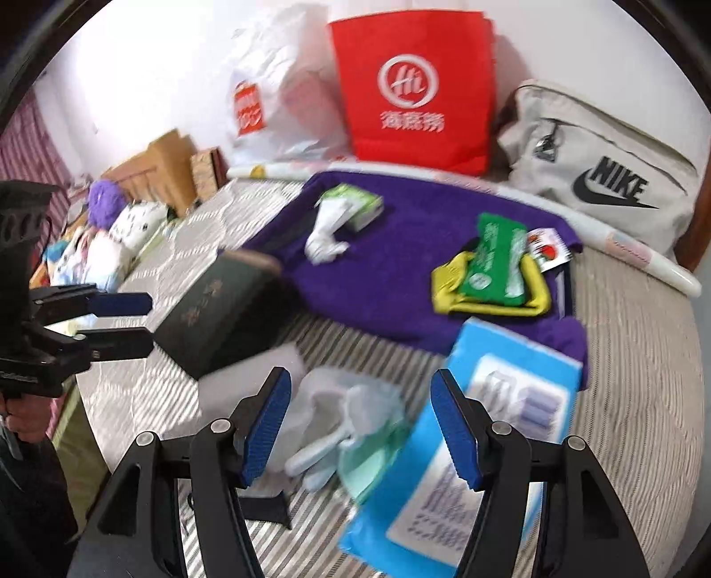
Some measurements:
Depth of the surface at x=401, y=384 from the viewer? 0.207 m
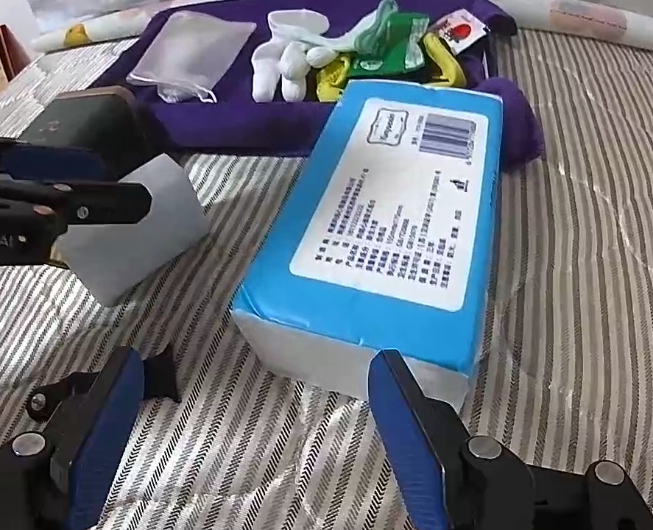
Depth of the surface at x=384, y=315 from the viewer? 0.151 m
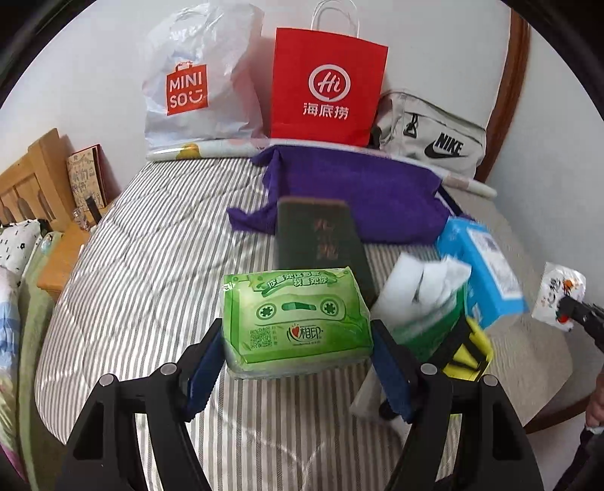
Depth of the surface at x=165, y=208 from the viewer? 0.304 m
